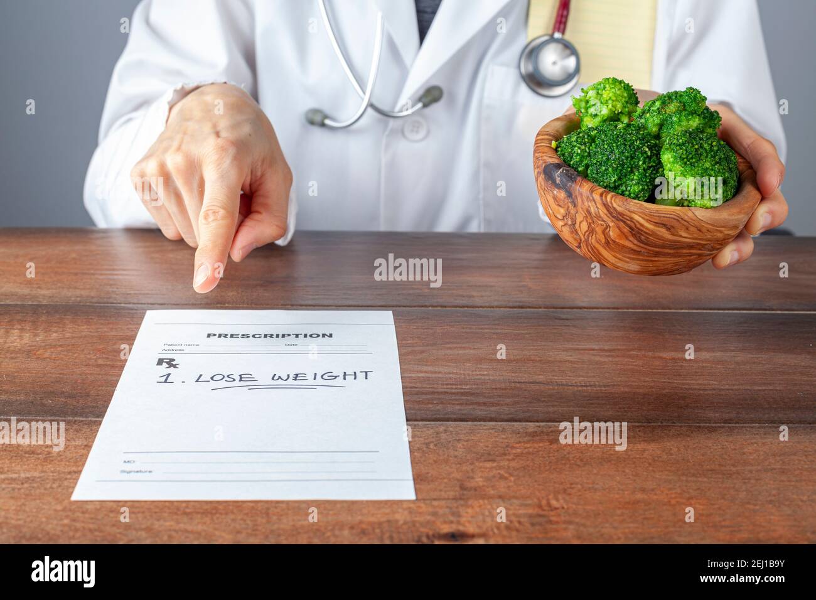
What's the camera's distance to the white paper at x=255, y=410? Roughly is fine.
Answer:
22 inches
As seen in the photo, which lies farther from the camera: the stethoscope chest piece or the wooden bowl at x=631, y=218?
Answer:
The stethoscope chest piece
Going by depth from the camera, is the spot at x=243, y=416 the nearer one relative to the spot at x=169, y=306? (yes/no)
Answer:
Yes
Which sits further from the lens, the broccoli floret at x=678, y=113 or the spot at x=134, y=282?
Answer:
The spot at x=134, y=282
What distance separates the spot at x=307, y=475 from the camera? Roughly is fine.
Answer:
20 inches
